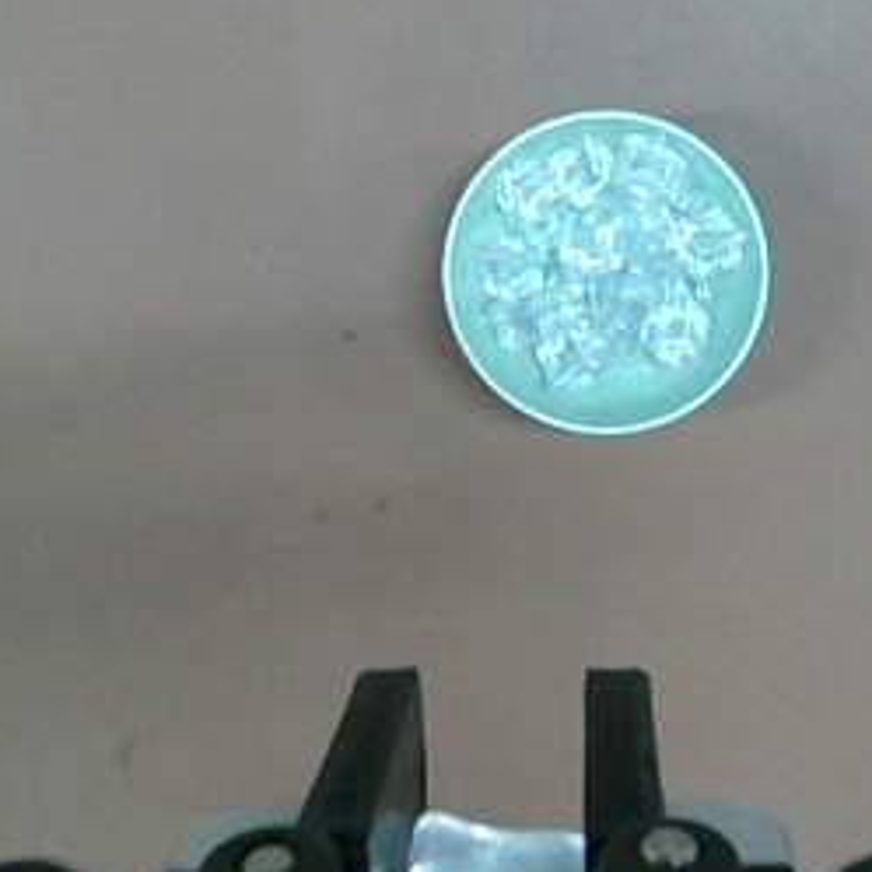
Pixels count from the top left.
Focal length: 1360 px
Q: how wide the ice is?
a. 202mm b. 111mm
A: b
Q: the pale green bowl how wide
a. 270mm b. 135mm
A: b
